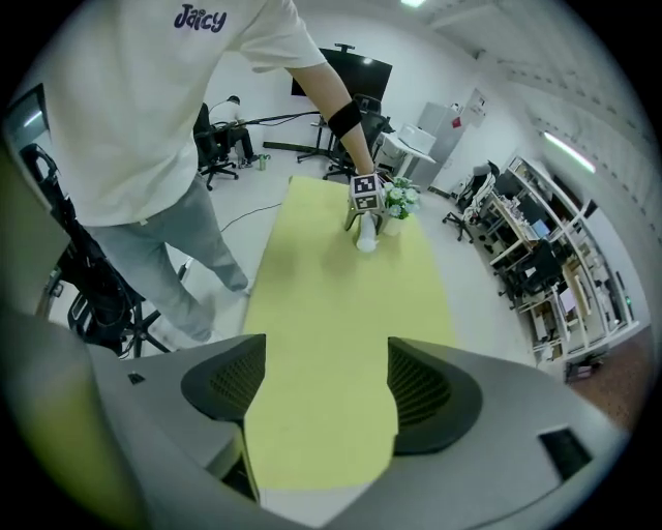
What's the depth to the bottle at <367, 242>? Use meters.
=> 0.47 m.
Measure the straight-line distance from the bottle at <367, 242> to pixel <388, 298>. Use meters.
=> 0.18 m.
closer to camera: pixel <441, 241> or pixel <310, 140>?
=> Pixel <441, 241>.
